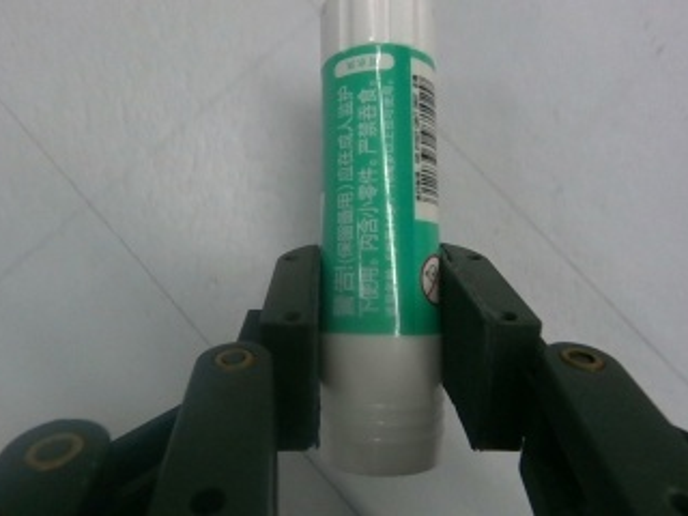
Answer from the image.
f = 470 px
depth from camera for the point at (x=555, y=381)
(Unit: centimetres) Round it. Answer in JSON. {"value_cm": 6}
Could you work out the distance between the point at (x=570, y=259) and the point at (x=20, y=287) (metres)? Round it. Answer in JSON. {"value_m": 0.16}
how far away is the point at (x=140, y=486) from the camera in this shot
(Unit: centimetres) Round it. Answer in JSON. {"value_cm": 6}
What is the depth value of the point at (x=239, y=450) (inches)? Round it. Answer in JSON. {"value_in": 2}
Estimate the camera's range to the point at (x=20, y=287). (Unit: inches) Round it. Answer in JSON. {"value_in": 5}
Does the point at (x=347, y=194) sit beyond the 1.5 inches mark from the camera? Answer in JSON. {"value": true}
